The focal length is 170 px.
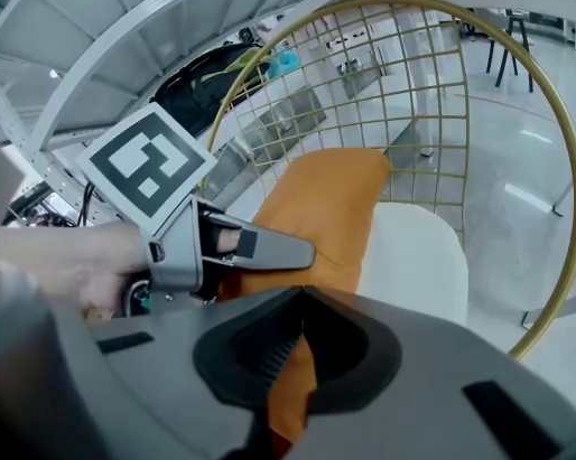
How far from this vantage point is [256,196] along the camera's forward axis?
3.287ft

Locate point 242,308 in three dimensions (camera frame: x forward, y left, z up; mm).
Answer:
(81, 23, -39)

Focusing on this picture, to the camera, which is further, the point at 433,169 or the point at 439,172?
the point at 433,169

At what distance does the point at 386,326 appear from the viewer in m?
0.060

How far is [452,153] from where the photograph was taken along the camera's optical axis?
0.593 m

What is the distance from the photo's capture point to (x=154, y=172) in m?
0.084

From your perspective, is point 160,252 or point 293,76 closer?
point 160,252

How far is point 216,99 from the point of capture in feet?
1.351

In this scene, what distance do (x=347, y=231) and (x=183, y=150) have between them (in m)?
0.154

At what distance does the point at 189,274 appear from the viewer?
97 mm

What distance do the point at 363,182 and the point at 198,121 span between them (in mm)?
569

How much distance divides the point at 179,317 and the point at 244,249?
6.4 cm

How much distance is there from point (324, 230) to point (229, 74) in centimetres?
55.2

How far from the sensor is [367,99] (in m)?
0.185

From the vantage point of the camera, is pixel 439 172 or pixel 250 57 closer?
pixel 439 172

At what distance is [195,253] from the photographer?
0.097 meters

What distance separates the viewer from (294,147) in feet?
3.545

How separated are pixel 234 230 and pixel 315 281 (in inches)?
3.12

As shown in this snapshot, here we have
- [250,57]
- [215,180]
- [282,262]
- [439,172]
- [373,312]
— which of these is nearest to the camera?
[373,312]

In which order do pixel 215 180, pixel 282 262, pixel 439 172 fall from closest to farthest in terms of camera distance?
pixel 282 262
pixel 439 172
pixel 215 180

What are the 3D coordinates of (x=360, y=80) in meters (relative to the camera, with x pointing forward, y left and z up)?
(1.020, -0.594, 1.269)

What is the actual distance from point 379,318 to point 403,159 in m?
0.981

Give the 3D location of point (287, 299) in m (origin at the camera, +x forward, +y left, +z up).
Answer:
(0.095, 0.001, -0.040)
